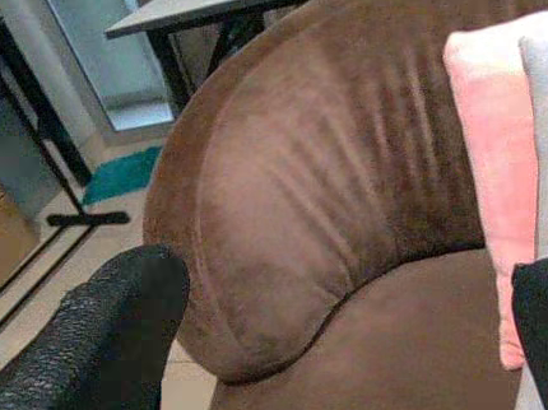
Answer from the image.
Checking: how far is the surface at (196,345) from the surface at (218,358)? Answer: Somewhere around 3.0 cm.
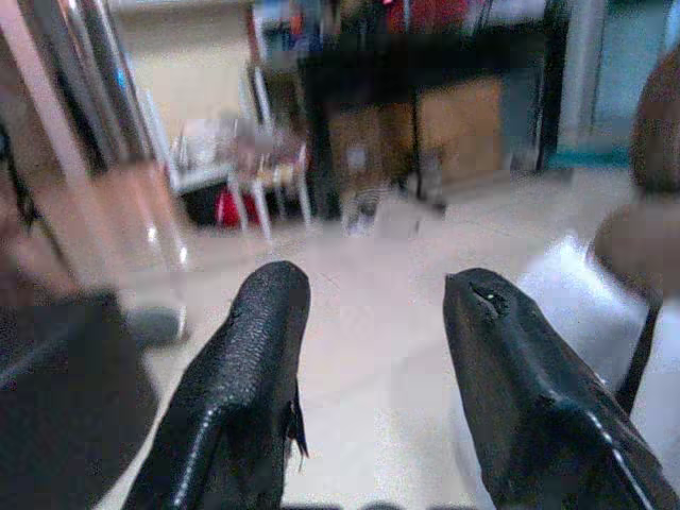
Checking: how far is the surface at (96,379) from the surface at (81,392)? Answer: Somewhere around 3.5 cm.
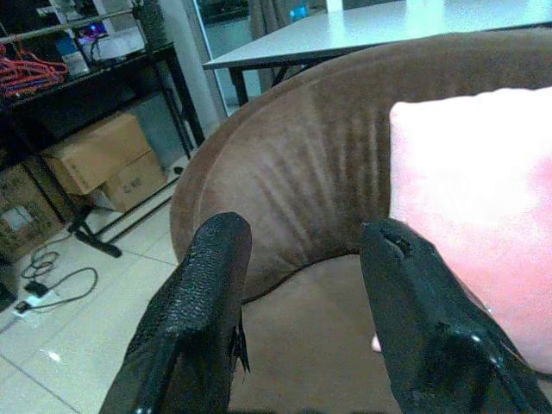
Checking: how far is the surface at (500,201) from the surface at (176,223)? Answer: Somewhere around 49.7 cm.
